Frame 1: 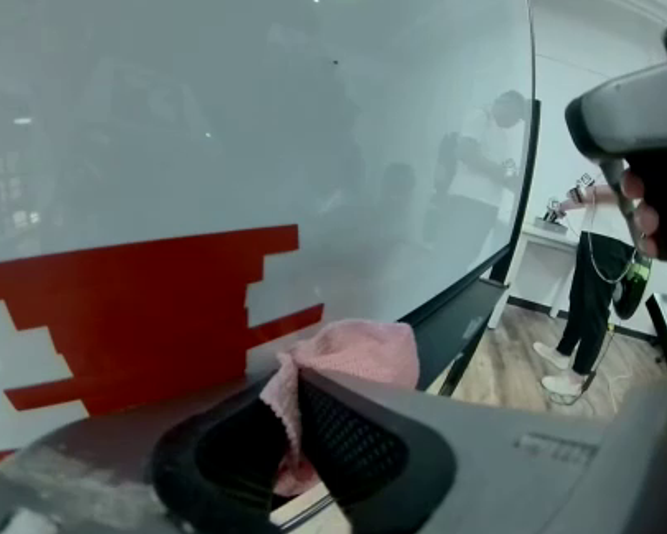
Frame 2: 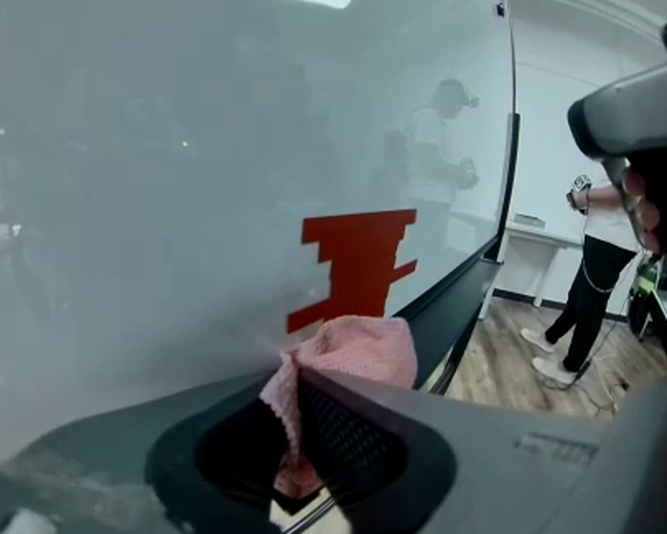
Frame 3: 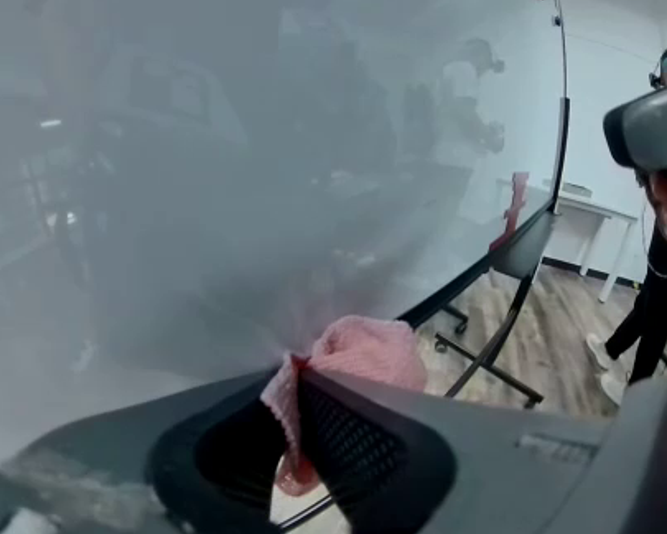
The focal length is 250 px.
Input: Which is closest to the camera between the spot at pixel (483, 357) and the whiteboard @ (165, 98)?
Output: The whiteboard @ (165, 98)
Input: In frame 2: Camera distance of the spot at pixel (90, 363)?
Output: Roughly 5.5 centimetres
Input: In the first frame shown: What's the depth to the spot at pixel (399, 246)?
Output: Roughly 16.4 centimetres
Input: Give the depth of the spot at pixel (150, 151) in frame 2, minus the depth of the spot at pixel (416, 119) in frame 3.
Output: -7.8 centimetres
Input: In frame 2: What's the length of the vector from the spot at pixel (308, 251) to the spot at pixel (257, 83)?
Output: Roughly 7.3 centimetres
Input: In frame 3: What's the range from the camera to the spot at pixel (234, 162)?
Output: Roughly 9.0 centimetres
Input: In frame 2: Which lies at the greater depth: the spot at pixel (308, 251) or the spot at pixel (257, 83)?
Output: The spot at pixel (308, 251)
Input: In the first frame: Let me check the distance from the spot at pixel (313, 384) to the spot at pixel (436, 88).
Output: Roughly 18.8 centimetres
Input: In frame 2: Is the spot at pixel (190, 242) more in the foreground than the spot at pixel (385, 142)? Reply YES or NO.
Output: YES
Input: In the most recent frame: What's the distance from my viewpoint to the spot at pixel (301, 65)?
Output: Roughly 9.1 centimetres
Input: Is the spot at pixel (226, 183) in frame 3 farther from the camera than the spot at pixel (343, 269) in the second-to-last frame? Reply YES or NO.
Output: NO
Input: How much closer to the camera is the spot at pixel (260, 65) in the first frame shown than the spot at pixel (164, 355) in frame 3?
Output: 2.9 centimetres
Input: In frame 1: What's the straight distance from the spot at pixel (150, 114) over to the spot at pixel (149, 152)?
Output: Roughly 1.1 centimetres
